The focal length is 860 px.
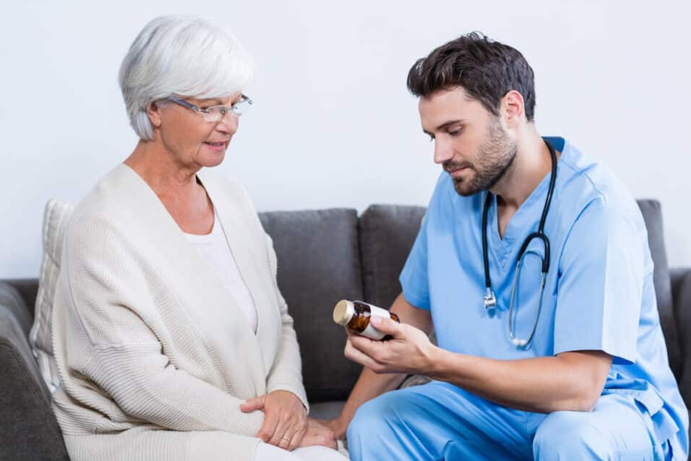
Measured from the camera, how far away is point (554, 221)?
5.50 feet

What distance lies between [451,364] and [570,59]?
1.46 meters

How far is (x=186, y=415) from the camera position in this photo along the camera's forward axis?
5.22 feet

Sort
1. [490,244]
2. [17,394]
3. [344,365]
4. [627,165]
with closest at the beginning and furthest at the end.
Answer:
[17,394] → [490,244] → [344,365] → [627,165]

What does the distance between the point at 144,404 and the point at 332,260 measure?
2.67ft

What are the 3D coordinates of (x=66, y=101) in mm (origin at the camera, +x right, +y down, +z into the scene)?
(-758, -351, 2327)

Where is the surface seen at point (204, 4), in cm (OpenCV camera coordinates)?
(-39, -63, 239)

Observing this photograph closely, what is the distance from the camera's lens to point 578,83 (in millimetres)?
2643

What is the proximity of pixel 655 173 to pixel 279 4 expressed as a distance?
1.29 metres

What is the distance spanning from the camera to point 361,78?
8.26 feet

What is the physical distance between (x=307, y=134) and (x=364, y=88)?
22 centimetres

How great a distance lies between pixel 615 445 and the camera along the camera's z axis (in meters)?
1.49

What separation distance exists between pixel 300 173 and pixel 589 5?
1024mm

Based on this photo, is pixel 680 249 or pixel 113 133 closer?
pixel 113 133

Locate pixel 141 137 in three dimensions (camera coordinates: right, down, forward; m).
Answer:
(-0.42, -0.19, 1.76)

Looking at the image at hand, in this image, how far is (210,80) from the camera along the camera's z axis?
65.5 inches

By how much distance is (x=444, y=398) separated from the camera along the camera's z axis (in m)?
1.73

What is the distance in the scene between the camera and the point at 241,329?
1.74 meters

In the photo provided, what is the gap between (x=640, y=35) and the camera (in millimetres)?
2657

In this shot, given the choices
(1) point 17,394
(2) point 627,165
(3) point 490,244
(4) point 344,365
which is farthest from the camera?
(2) point 627,165

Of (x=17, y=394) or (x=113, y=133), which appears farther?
(x=113, y=133)

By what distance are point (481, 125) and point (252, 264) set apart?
1.87 ft
